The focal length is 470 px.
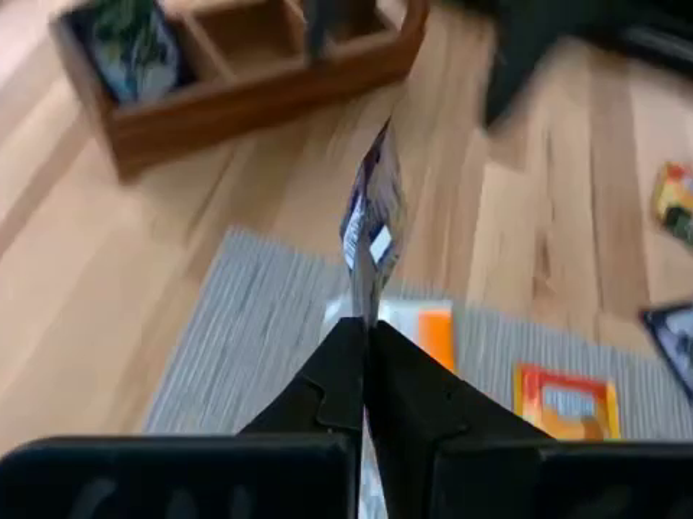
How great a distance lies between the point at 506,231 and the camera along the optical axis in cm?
34.3

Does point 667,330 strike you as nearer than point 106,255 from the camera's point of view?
No

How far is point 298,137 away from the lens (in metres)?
0.34

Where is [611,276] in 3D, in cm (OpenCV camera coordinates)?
(19.2, 1.2, 34.4)

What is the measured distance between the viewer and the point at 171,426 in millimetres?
232

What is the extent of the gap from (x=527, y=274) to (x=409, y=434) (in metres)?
0.28

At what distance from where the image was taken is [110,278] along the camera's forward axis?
262 millimetres

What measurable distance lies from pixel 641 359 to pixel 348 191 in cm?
22.5

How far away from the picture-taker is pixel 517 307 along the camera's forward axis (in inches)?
12.31

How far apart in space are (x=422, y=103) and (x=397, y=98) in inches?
0.83

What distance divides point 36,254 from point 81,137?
8.9cm

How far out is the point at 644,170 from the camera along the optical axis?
1.340 ft

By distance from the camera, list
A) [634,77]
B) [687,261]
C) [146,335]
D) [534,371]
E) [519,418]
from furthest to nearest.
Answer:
[634,77], [687,261], [534,371], [146,335], [519,418]

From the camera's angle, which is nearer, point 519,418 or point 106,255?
point 519,418

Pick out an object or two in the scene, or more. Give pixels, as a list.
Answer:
- wooden box (254, 72)
- dark sachet (370, 216)

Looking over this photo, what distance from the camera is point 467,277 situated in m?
0.32

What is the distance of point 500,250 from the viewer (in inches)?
13.09

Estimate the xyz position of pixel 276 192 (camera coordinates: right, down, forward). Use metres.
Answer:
(-0.047, -0.045, 0.314)
